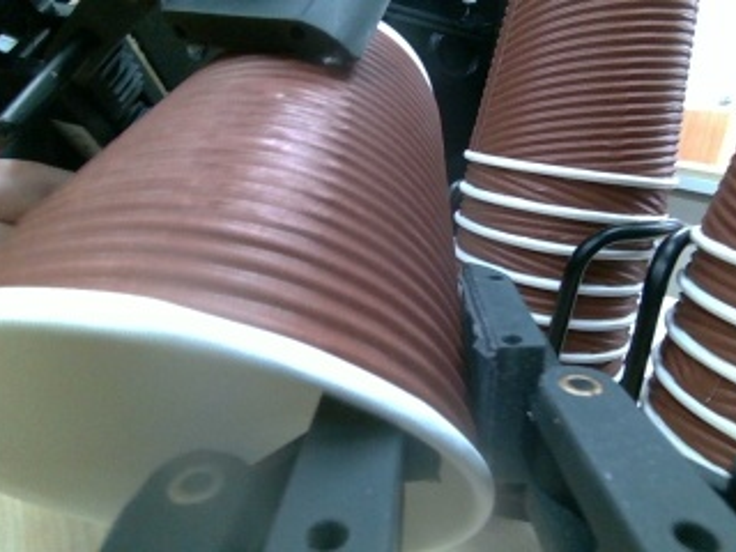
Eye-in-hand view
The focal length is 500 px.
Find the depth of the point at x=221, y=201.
about 6.7 centimeters
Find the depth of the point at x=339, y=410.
about 6.8 centimeters
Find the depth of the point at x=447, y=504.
about 8.1 centimeters
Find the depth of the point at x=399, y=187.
about 8.9 centimeters
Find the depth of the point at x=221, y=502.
about 5.5 centimeters
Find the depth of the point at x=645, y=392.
about 16.2 centimeters
